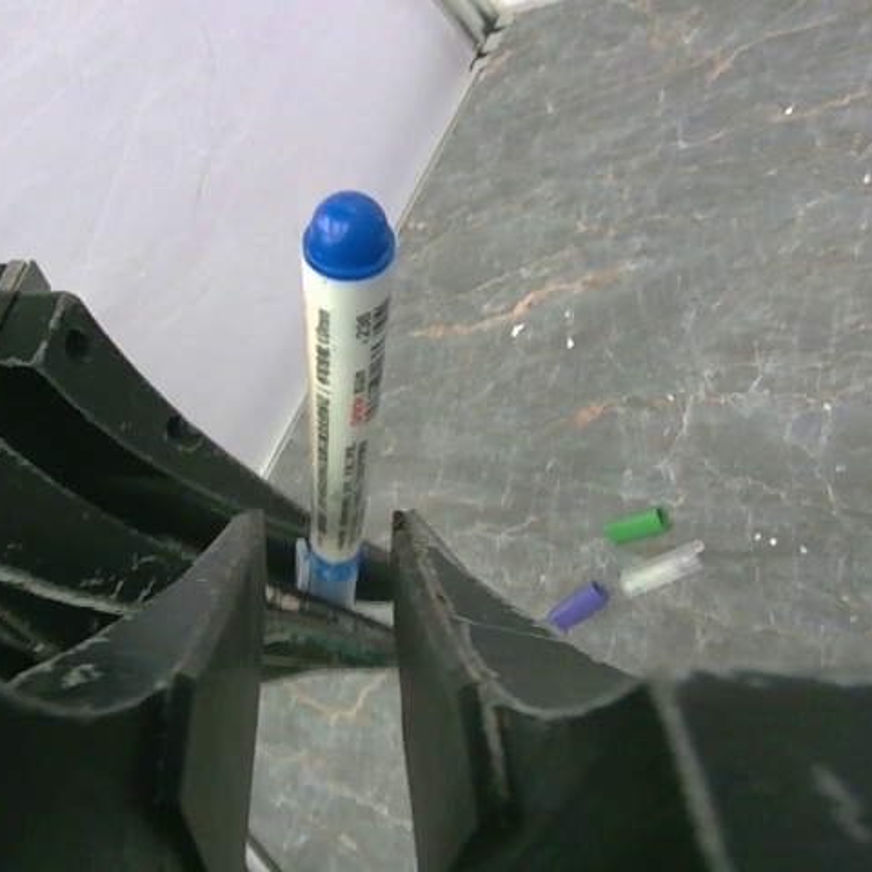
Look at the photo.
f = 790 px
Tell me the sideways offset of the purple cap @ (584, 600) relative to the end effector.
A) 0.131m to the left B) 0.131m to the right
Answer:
B)
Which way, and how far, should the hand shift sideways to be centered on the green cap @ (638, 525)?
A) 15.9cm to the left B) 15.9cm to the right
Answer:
B)
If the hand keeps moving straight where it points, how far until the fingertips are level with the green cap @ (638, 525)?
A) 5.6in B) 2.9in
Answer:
A)
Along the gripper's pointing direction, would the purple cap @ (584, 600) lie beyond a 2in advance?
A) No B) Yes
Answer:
B)
